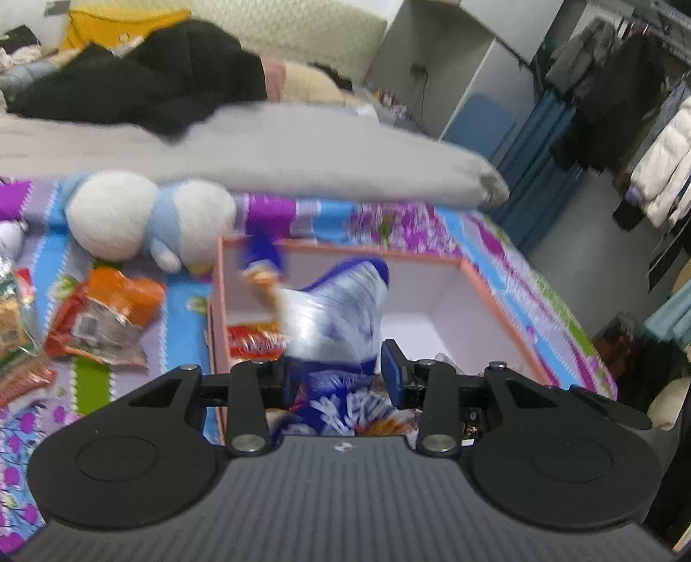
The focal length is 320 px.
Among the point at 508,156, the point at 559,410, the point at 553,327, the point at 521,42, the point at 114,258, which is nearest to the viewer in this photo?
the point at 559,410

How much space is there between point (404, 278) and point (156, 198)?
0.332m

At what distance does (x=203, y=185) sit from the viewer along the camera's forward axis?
0.360 meters

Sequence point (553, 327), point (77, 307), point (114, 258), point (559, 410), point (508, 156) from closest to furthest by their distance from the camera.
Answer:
point (559, 410) < point (77, 307) < point (114, 258) < point (553, 327) < point (508, 156)

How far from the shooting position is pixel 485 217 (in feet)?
3.155

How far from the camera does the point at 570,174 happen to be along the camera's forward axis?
1738mm

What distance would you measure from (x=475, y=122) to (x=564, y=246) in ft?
3.645

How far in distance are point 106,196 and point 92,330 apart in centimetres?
15.3

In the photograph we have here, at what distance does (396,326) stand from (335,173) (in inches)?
12.57

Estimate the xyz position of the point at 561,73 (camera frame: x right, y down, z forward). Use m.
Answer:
(0.997, -0.911, 1.033)

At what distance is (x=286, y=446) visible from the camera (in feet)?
0.192

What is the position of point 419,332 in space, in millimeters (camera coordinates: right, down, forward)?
(112, 93, 474)

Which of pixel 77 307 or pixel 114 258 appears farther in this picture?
pixel 114 258

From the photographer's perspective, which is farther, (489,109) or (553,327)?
(489,109)

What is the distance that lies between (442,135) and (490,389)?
78.35 inches

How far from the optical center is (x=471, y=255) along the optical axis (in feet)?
2.382

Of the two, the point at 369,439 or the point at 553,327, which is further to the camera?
the point at 553,327

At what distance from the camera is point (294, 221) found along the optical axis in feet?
1.650

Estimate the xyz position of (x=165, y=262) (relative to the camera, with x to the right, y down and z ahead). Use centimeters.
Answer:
(-21.1, -0.9, 33.8)

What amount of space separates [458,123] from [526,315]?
1.463 m

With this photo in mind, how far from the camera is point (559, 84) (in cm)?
107.4

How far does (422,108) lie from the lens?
190.4 centimetres

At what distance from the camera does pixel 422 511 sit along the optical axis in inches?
1.61
